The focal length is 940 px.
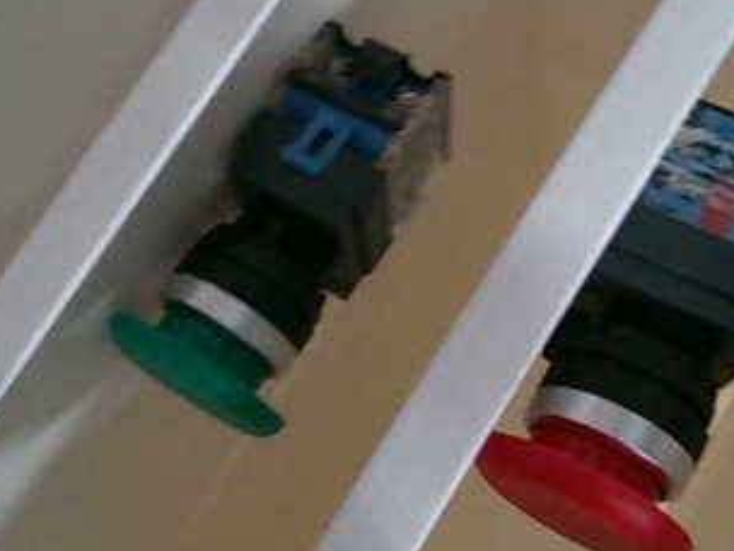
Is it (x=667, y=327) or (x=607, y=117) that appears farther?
(x=667, y=327)

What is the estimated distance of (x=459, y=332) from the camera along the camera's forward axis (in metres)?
0.132

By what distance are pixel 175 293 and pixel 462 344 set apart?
0.063 m

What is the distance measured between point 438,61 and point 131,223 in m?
0.114

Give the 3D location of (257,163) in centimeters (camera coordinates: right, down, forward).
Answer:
(-2.0, -2.1, 17.3)

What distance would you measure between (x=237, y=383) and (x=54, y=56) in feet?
0.298

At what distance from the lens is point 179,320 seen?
17.2cm

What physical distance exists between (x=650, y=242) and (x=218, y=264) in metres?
0.077

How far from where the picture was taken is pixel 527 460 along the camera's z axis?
159 millimetres

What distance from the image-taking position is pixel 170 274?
0.175 meters

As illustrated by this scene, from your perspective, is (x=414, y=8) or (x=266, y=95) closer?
(x=266, y=95)

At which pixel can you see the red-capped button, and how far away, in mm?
(636, 407), 159 mm

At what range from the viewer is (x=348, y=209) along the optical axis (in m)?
0.172

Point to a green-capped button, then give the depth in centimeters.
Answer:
[274, 279], 17.5 centimeters

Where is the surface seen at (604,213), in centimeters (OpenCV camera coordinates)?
(3.4, -0.9, 13.4)

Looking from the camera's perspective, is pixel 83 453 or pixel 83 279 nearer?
pixel 83 279

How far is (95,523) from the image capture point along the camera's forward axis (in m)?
0.209

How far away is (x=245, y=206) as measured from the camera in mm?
183

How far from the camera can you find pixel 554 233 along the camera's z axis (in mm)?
134
